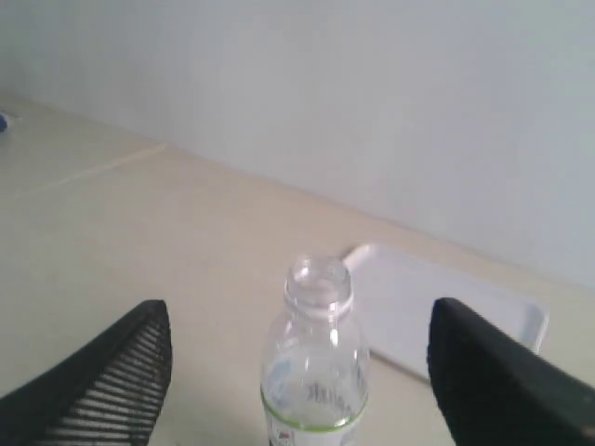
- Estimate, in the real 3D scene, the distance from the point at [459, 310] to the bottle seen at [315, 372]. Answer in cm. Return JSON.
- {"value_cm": 18.8}
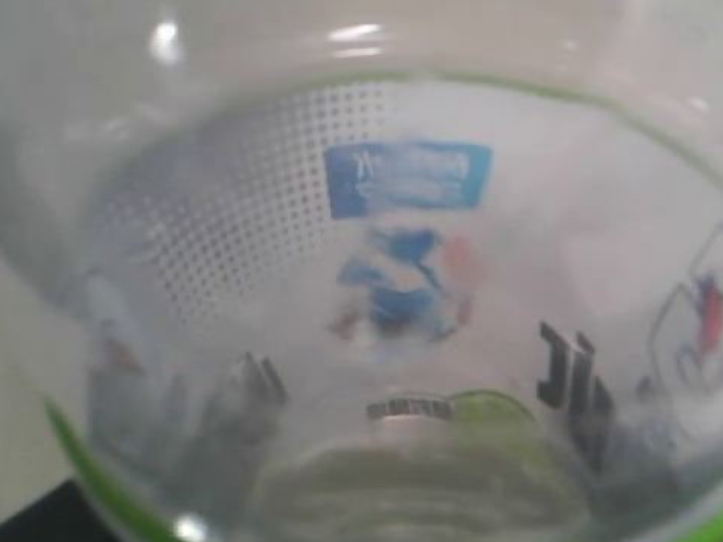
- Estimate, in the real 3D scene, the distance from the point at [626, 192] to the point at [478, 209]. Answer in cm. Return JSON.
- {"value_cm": 6.3}
